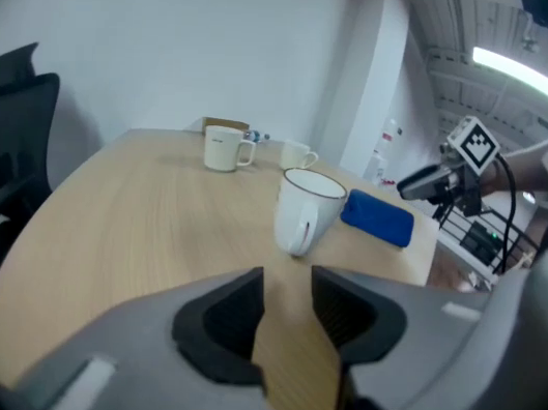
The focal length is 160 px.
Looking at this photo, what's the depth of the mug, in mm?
153
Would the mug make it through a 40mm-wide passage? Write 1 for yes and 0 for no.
0
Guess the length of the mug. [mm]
109
